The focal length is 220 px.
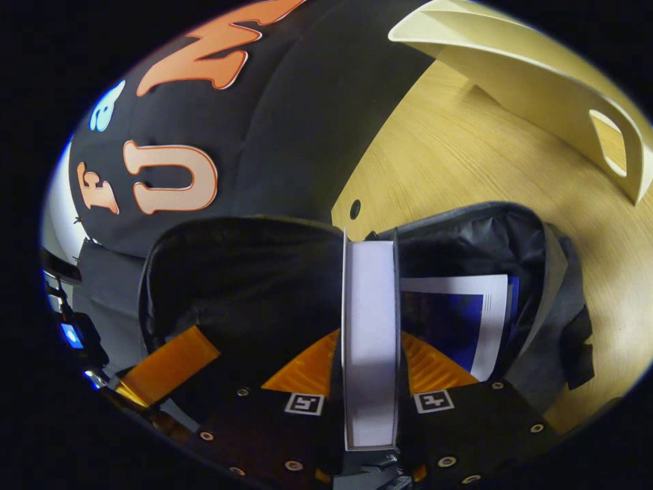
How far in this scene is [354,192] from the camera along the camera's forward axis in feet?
1.899

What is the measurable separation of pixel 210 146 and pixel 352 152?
0.381 meters

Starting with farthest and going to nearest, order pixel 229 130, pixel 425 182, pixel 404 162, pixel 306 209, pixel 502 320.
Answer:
pixel 306 209
pixel 229 130
pixel 404 162
pixel 425 182
pixel 502 320

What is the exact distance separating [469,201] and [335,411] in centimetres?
26.7

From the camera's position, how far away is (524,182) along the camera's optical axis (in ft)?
0.469

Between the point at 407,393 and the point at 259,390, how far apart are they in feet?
0.204

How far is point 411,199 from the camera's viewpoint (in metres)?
0.334

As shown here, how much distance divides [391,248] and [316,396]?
0.340 feet

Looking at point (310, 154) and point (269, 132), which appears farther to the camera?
point (310, 154)

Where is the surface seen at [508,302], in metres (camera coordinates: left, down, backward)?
(-0.145, 0.053, -0.126)

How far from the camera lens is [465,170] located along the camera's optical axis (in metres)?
0.226

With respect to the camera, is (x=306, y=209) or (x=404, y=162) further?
(x=306, y=209)

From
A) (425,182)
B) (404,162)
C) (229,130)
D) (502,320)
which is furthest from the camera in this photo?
(229,130)

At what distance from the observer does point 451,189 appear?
0.250m

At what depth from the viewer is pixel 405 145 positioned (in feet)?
1.229

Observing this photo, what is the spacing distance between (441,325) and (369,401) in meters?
0.136

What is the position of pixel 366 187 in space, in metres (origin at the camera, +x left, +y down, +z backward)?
(-0.094, -0.161, -0.513)

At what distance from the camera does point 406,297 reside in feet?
0.817

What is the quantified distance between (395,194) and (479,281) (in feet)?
0.891

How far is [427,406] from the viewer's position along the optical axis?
0.169ft

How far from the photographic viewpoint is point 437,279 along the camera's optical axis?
207mm

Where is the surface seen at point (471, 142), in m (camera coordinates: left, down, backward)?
(-0.187, -0.161, -0.215)
